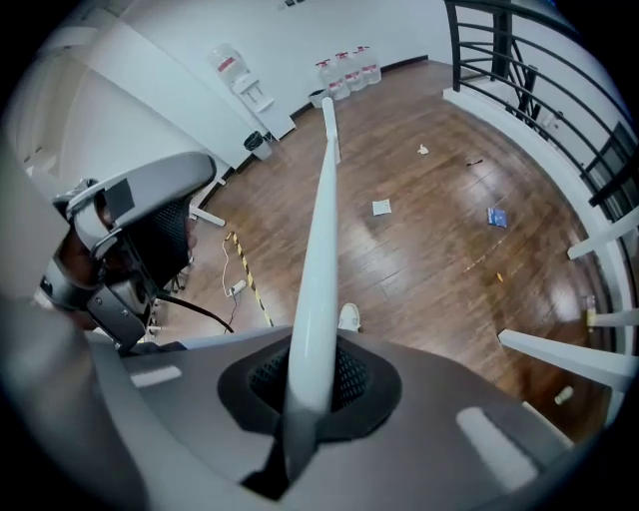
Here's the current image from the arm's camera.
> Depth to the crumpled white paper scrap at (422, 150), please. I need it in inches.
I'd say 31.4 in.
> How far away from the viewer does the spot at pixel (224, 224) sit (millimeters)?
About 1666 mm.
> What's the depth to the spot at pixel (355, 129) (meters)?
The spot at pixel (355, 129) sits about 1.135 m away.
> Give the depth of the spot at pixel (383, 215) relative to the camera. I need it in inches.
32.4 in or so.
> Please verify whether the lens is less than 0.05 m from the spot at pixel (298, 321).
no
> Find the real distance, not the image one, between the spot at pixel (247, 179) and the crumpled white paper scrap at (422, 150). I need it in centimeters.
~188.3 cm
